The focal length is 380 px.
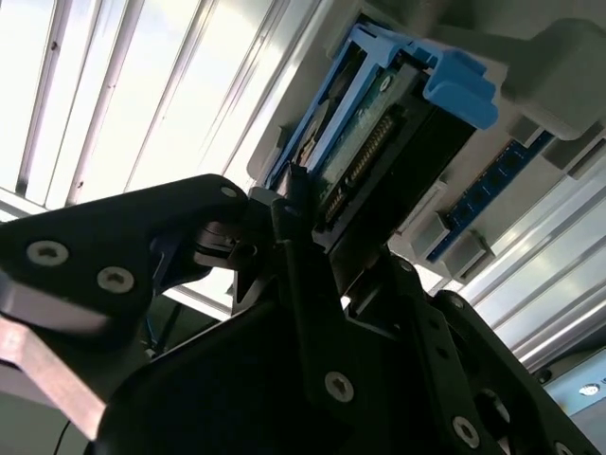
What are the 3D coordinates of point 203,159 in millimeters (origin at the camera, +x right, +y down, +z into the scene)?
(-77, -52, 295)

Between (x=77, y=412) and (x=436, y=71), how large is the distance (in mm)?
103

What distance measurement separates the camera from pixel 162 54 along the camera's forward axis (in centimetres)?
25.6

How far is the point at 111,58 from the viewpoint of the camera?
25.9 cm

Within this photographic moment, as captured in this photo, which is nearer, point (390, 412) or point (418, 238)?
point (390, 412)

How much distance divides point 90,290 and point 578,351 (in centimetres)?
45.0

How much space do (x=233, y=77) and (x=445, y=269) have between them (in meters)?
0.23

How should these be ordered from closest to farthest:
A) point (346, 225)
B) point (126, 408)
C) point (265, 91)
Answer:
point (126, 408) < point (346, 225) < point (265, 91)

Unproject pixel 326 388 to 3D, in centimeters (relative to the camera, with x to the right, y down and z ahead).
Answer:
(0.4, 2.7, 6.3)

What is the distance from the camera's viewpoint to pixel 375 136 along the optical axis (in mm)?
109

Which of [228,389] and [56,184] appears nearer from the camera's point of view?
[228,389]

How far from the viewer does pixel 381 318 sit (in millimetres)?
111

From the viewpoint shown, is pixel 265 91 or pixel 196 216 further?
pixel 265 91

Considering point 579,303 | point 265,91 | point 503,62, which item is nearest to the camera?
point 503,62

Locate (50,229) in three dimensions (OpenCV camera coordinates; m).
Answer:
(-0.048, 0.001, 0.071)

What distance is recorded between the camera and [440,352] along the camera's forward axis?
0.281 ft

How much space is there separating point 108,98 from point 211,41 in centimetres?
9.0

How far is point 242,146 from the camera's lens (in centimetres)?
28.8

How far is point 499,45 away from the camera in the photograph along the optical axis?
0.498 feet

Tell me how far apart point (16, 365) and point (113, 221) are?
0.104 feet

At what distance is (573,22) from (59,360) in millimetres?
159

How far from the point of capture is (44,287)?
61mm

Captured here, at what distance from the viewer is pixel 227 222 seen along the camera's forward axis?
0.344 ft
